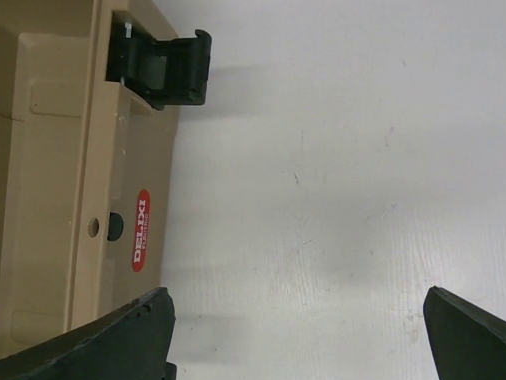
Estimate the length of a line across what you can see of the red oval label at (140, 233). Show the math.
Actual size ≈ 7.7 cm
Edge pixels: (138, 271), (144, 190)
Size in the image = √((144 - 138)² + (271 - 190)²) = 81 px
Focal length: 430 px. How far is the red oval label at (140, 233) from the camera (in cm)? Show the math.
Distance = focal length × actual size / size in the image = 430 × 7.7 / 81 = 40.9 cm
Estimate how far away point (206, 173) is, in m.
0.468
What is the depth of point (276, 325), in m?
0.463
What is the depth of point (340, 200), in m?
0.452
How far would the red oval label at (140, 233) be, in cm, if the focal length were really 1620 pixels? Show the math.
Distance = focal length × actual size / size in the image = 1620 × 7.7 / 81 = 154.0 cm
